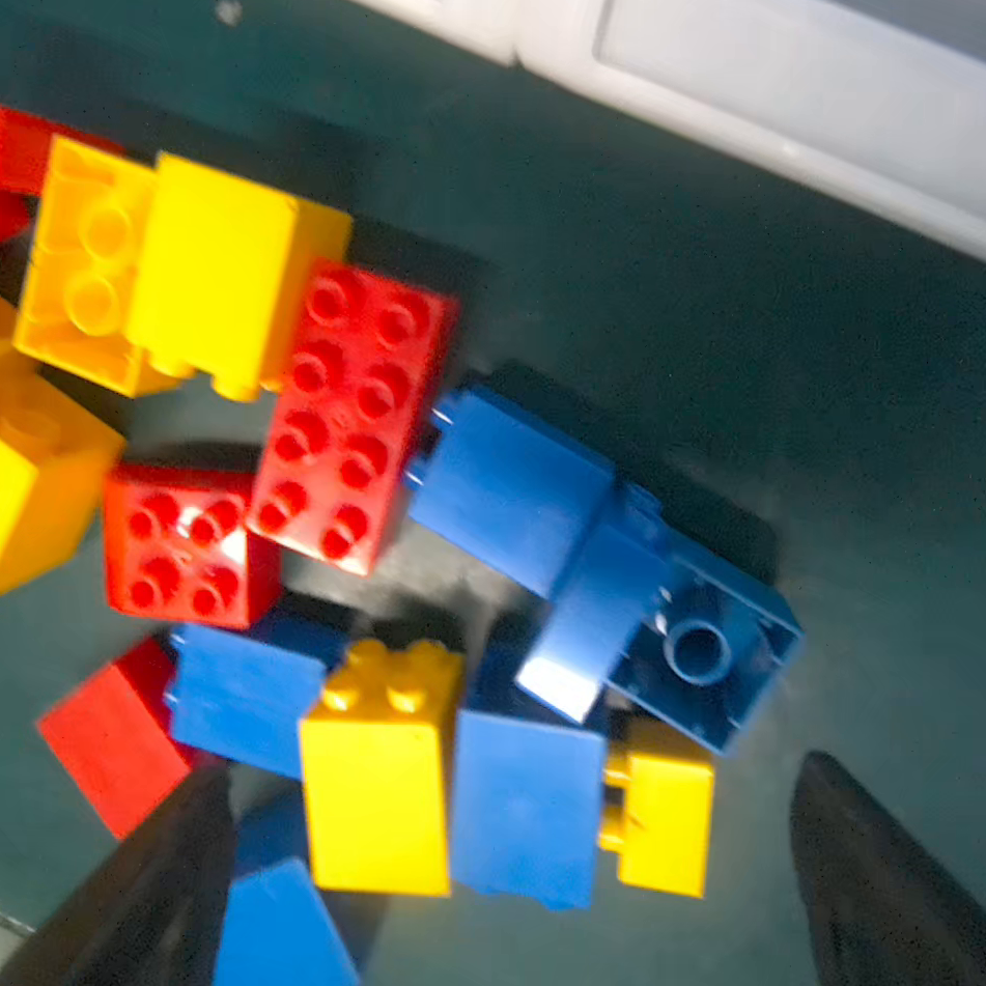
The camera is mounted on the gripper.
- The blue brick at (526, 808) is fixed in place; which horizontal direction should the yellow brick at (373, 797) be shifted to reach it?
= right
- Does the yellow brick at (373, 797) span less than 7.9 cm in width? True or false?
= True
